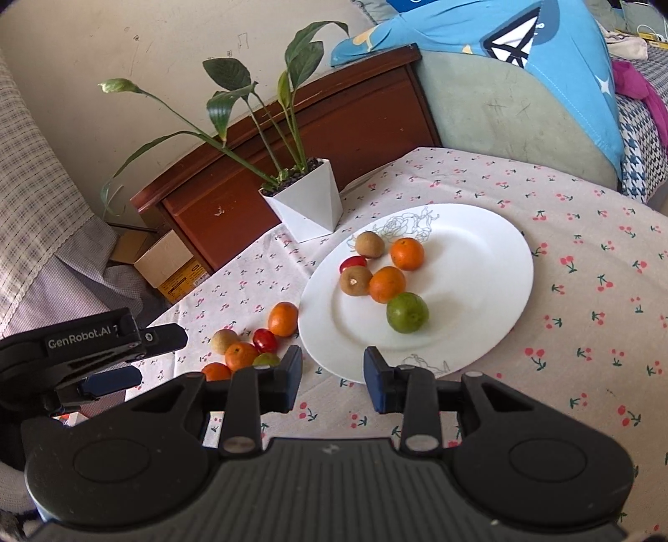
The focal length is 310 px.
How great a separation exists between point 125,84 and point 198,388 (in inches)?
17.01

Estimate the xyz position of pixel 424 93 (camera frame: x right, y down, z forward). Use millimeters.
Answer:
(166, -325, 450)

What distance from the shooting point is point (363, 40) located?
1.608 feet

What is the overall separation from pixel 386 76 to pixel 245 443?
1.677ft

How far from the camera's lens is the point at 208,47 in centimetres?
58.9

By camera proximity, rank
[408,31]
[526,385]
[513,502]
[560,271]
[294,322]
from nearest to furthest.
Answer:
[513,502] → [526,385] → [560,271] → [294,322] → [408,31]

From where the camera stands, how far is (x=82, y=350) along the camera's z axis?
10.7 cm

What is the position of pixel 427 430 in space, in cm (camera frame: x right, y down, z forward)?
(2.2, 3.3, 6.1)

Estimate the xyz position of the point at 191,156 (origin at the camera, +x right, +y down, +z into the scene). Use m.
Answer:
(-0.183, -0.165, 0.360)

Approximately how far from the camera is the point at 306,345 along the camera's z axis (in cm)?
24.5

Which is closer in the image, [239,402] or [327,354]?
[239,402]

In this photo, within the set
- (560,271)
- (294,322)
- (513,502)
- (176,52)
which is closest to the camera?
(513,502)

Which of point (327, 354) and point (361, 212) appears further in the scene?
point (361, 212)

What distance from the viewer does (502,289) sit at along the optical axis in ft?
0.653

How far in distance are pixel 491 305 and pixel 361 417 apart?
118 mm

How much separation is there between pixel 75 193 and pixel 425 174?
69.2 centimetres

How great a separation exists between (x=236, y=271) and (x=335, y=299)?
0.214 meters

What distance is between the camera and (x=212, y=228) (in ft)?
1.428

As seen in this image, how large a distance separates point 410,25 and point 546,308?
1.498 feet

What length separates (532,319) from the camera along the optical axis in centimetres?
18.1

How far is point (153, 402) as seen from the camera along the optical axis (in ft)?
0.232

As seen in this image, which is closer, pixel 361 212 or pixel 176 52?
pixel 361 212

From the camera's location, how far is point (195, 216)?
0.418 metres
